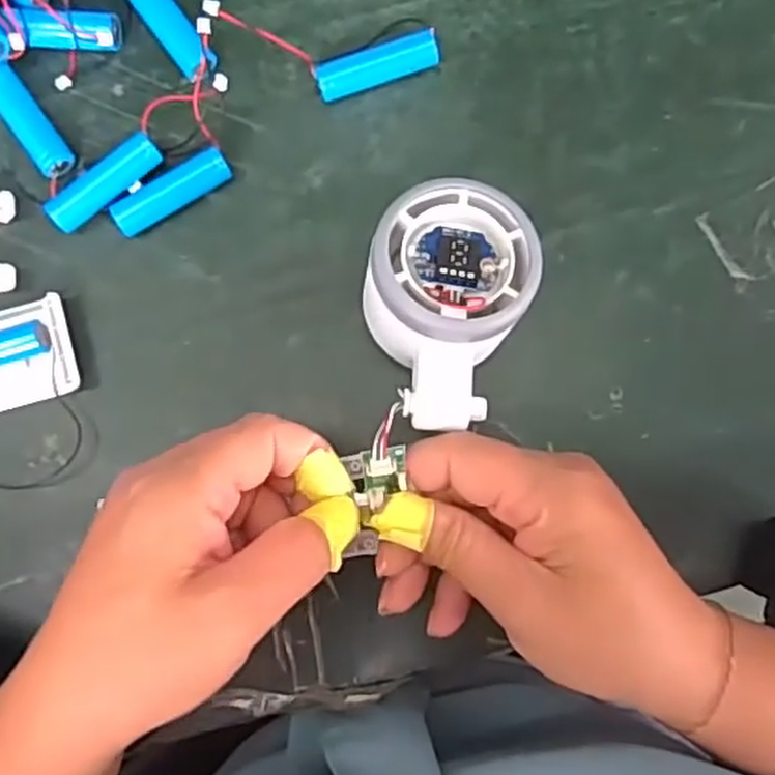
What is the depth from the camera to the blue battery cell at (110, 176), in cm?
32.6
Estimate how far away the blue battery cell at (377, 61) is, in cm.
33.2
